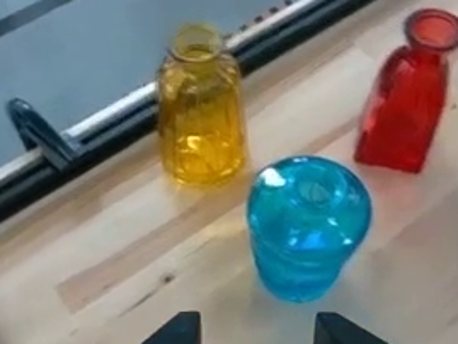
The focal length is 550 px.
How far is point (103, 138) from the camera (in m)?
0.411
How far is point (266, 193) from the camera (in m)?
0.303
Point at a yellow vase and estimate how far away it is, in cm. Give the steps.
Position in the image: (201, 111)
Edges: (198, 24), (204, 184)
Size in the image = √((204 − 198)² + (184 − 24)²) = 160 px
Real size ≈ 11.0 cm
Distance = focal length × real size / size in the image = 550 × 11.0 / 160 = 37.8 cm
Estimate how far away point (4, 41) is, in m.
1.736
